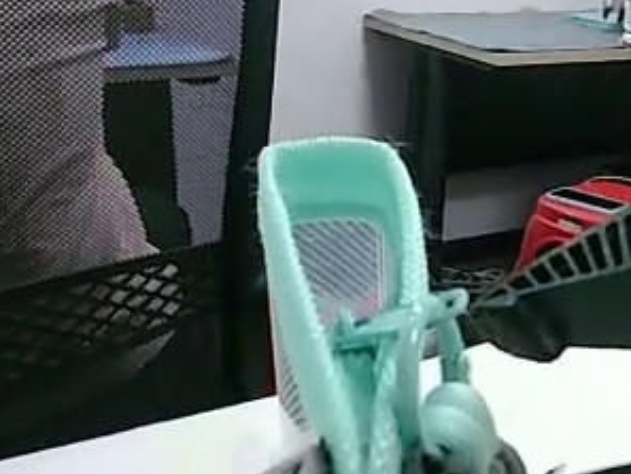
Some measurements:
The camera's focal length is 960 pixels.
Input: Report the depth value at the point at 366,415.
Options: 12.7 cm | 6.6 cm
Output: 12.7 cm
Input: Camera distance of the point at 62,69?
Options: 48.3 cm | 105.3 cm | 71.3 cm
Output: 71.3 cm
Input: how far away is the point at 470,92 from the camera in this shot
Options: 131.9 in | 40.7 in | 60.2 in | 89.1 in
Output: 89.1 in
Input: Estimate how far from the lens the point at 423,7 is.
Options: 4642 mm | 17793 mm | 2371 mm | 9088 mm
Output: 2371 mm
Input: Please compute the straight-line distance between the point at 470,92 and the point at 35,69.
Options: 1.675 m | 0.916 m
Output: 1.675 m
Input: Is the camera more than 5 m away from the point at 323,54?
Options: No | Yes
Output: No
